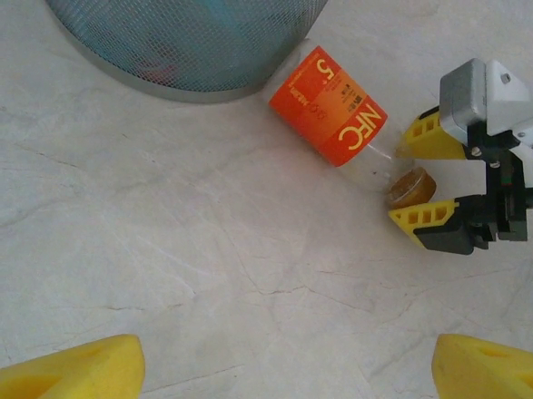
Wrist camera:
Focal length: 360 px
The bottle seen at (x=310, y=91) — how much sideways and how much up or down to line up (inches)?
right: 0.7 inches, then up: 1.7 inches
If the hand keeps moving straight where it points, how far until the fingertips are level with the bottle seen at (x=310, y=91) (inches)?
roughly 7.8 inches
